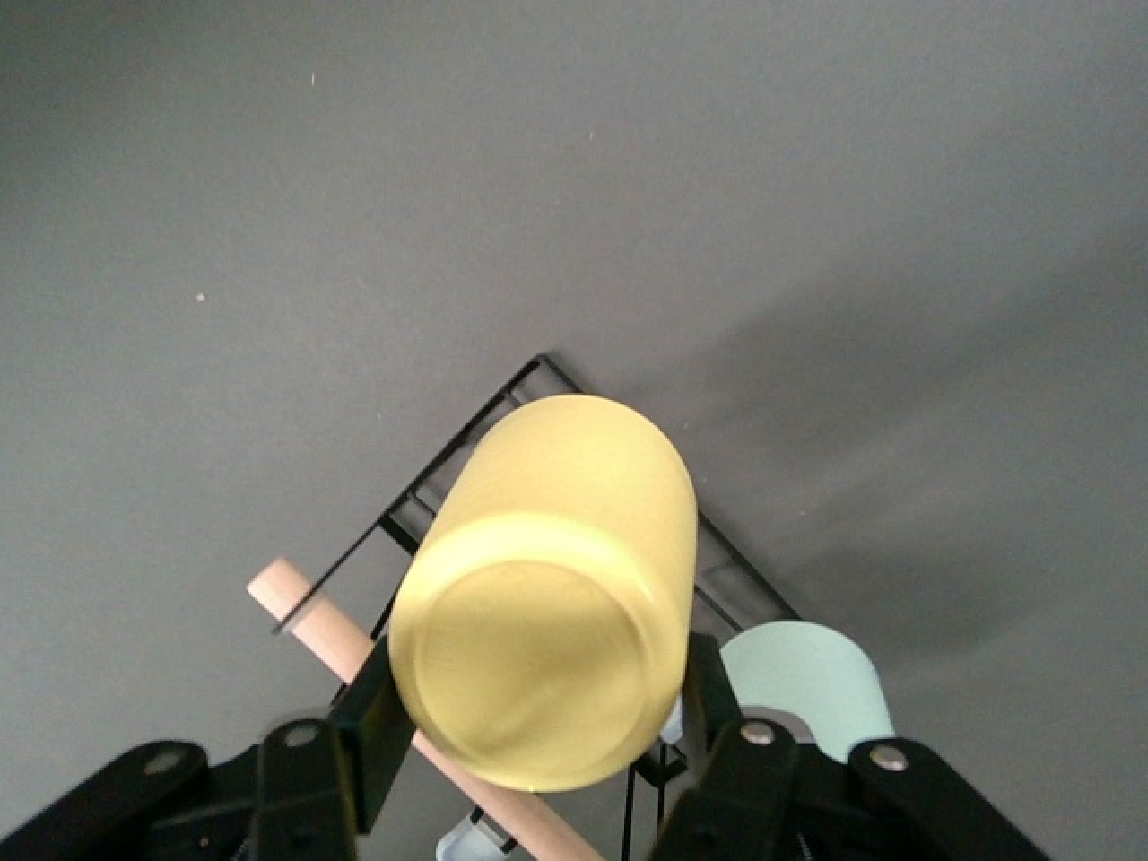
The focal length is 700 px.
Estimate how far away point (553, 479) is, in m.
0.14
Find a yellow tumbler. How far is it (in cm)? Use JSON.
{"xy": [540, 623], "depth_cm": 12.3}
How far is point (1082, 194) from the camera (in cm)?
30.6
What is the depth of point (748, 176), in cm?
32.0
